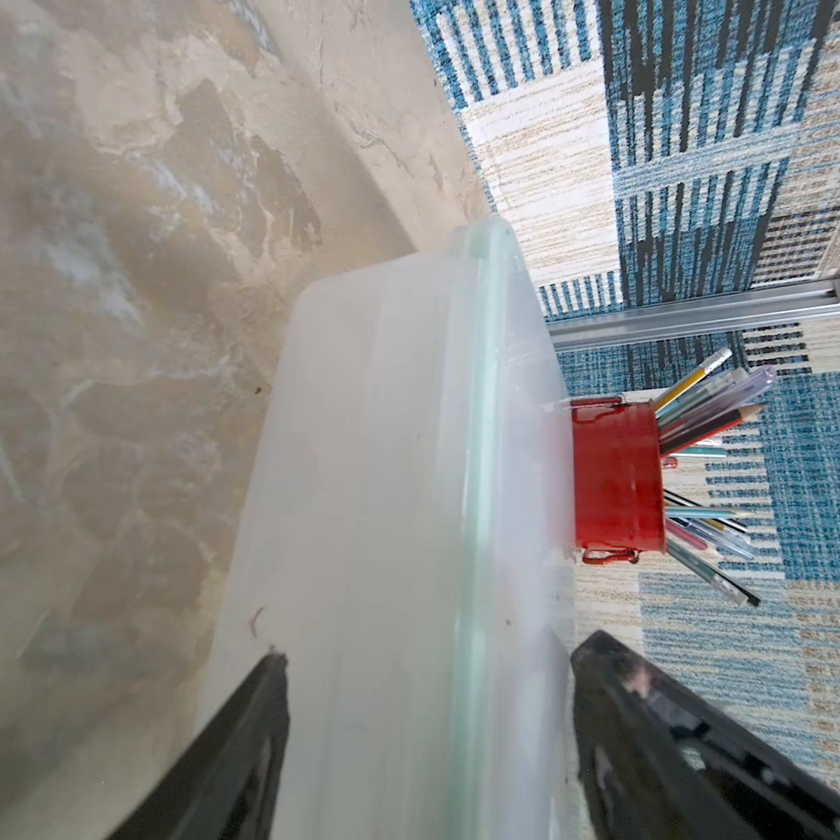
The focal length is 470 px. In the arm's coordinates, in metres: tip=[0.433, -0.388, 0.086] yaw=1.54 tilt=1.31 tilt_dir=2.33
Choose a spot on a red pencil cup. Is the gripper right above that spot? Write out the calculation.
Red pencil cup: at (618, 467)
Going straight down, the gripper lands at: (435, 673)
Offset right in the image ≈ 0.202 m
Offset up in the image ≈ 0.069 m
Image right, in the arm's axes = (cos(yaw), sin(yaw)) = (cos(1.54), sin(1.54)) = (0.031, 1.000)
Image up, in the arm's axes = (-sin(yaw), cos(yaw)) = (-1.000, 0.031)
Move = offset right × image right + offset up × image up = 0.202 × (0.031, 1.000) + 0.069 × (-1.000, 0.031) = (-0.063, 0.204) m
Target = tip + move = (0.433, -0.388) + (-0.063, 0.204) = (0.370, -0.184) m
Distance to move = √((-0.063)² + 0.204²) = 0.214 m
Lined up (within 0.02 m)? 0.214 ≥ 0.02, so no
